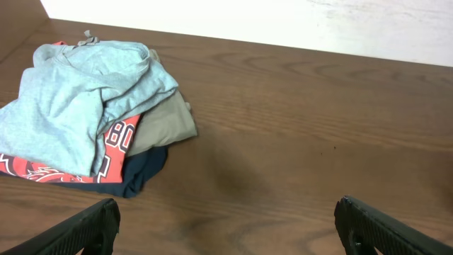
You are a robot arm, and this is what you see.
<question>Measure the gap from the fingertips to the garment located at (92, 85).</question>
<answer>30.8 centimeters</answer>
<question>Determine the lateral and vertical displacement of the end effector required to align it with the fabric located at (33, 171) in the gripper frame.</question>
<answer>28.1 centimeters left, 12.9 centimeters down</answer>
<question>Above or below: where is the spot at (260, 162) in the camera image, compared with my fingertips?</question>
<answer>above</answer>
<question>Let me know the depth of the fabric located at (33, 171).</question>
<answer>32.9 centimeters</answer>
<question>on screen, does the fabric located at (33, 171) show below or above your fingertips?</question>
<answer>above</answer>
